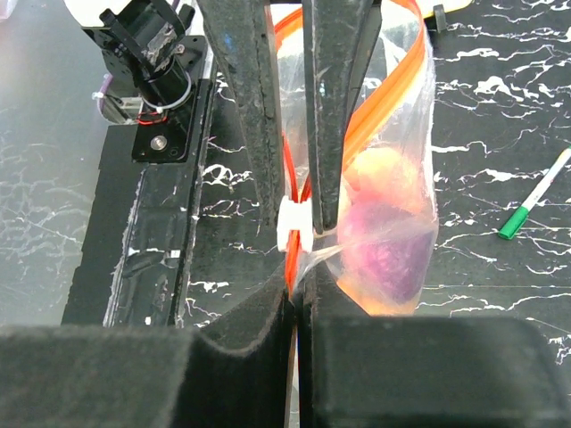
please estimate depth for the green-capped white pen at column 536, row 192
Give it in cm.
about 39.2 centimeters
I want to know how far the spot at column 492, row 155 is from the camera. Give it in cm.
about 42.3 centimeters
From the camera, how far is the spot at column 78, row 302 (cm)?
about 43.7 centimeters
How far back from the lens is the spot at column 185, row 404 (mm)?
about 39 millimeters
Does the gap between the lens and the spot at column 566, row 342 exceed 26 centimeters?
yes
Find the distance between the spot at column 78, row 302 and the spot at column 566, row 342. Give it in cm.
about 50.1 centimeters
